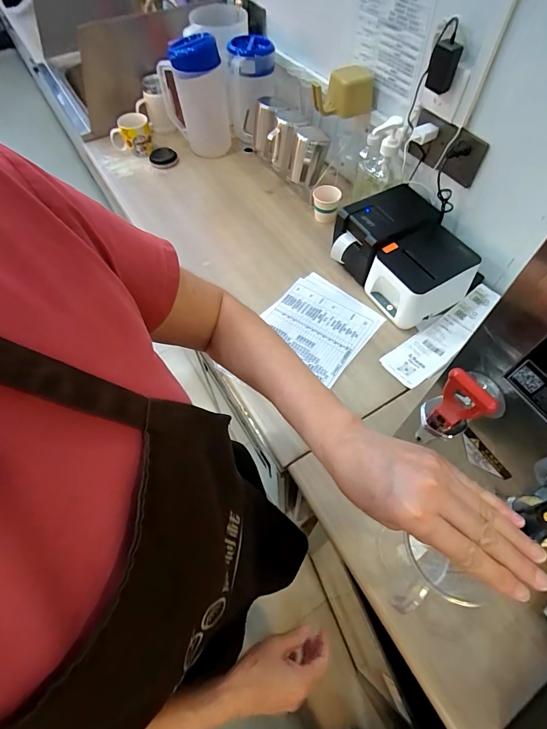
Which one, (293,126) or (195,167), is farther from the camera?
(195,167)

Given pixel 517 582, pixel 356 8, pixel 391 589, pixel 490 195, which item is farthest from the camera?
pixel 356 8

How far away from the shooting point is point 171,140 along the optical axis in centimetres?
114.0

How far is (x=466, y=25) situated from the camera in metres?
0.597

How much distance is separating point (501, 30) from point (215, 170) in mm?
763

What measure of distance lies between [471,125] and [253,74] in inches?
24.86

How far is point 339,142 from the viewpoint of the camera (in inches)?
36.47

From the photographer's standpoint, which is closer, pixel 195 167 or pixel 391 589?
pixel 391 589

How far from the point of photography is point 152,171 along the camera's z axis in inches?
43.15

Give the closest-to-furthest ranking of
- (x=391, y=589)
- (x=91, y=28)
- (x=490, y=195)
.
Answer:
(x=391, y=589)
(x=490, y=195)
(x=91, y=28)

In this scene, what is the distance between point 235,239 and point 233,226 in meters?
0.048

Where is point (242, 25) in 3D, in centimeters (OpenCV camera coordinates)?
(-8.7, -97.4, 102.3)

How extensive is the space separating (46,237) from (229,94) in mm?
1090

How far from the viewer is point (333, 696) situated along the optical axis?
3.649 ft

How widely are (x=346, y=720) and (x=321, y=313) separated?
1.174 m

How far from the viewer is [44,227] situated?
0.230 metres

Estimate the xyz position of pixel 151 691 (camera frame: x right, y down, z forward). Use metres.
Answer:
(-0.082, 0.221, 0.256)

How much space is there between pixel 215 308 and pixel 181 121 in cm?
100.9

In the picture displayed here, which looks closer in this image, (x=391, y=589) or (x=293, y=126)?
(x=391, y=589)

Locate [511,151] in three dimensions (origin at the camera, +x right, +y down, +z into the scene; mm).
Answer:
(439, -394, 652)

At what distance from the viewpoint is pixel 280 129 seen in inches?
36.33

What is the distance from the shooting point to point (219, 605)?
36.5cm

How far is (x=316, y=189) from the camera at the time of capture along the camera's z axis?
0.934 metres
